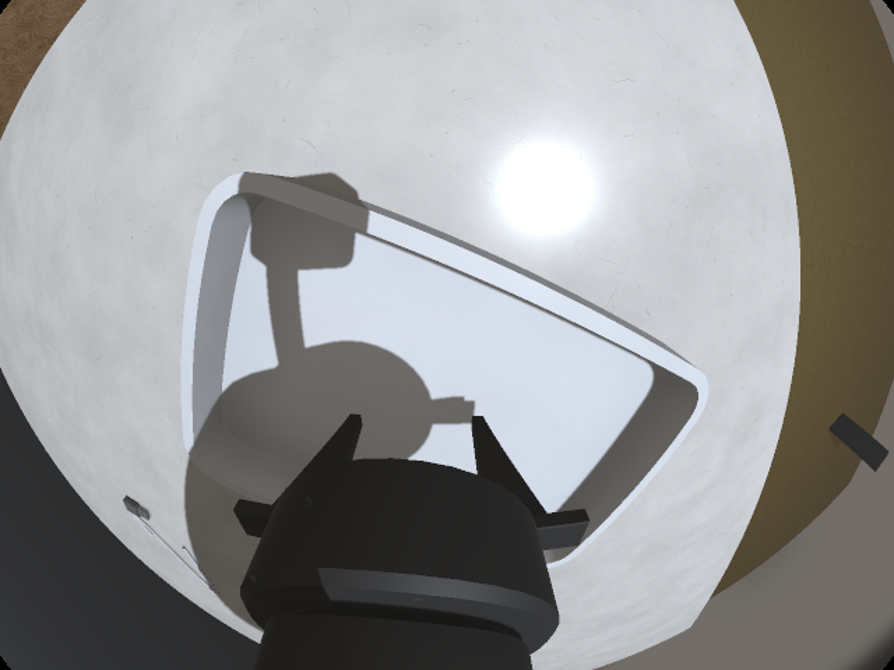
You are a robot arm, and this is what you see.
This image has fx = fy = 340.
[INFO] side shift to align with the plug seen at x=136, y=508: 28.4 centimetres left
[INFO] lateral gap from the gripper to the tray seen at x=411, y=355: 0.2 centimetres left
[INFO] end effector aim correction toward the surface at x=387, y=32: 1.1 centimetres left, then 16.7 centimetres up
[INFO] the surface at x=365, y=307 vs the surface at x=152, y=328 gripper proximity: The surface at x=365, y=307
